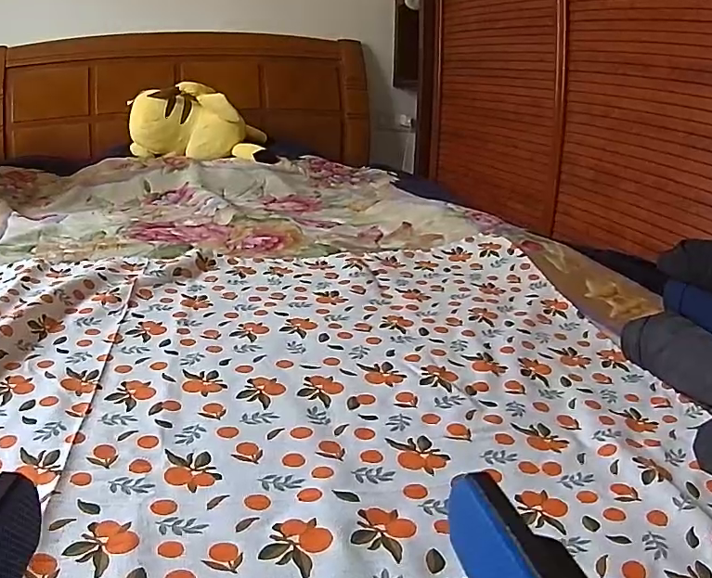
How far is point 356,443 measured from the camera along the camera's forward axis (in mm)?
504

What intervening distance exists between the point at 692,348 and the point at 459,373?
295 millimetres

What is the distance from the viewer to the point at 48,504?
368mm

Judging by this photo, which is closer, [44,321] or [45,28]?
[44,321]

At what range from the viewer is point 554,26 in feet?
4.223

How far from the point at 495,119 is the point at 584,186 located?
43.4 centimetres

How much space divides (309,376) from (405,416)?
0.410 feet

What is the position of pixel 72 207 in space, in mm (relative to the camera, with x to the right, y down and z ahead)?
(-731, -226, 1367)

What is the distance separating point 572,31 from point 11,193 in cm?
156.0

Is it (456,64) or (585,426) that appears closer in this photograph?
(585,426)

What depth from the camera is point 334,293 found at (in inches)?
34.50

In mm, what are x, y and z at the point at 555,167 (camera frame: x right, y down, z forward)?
(508, -305, 1364)

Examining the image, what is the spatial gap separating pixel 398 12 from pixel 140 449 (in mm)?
2178

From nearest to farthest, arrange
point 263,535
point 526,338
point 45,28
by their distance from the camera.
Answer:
point 263,535 → point 526,338 → point 45,28

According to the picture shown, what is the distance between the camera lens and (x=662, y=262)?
0.706 m

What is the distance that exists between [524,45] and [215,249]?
0.998m

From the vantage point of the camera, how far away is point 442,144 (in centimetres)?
189.2

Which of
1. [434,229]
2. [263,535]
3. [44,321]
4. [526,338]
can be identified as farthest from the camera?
[434,229]

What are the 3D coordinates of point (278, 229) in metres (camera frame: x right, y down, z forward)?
(-0.160, -0.126, 1.201)

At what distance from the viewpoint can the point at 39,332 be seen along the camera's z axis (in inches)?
25.43

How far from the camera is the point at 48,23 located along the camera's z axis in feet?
5.630

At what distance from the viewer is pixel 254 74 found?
6.549 ft

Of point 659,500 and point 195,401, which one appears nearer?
point 659,500
